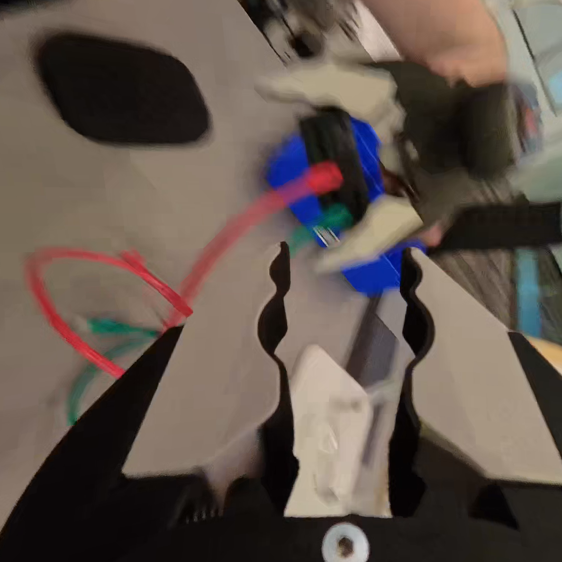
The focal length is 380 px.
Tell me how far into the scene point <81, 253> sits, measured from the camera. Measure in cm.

41

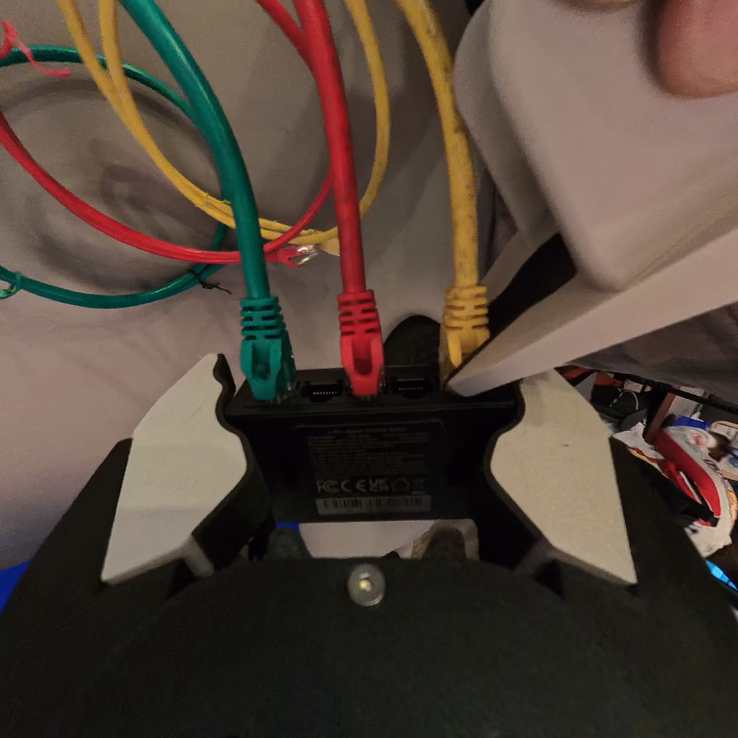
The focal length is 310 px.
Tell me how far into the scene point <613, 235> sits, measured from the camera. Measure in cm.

5

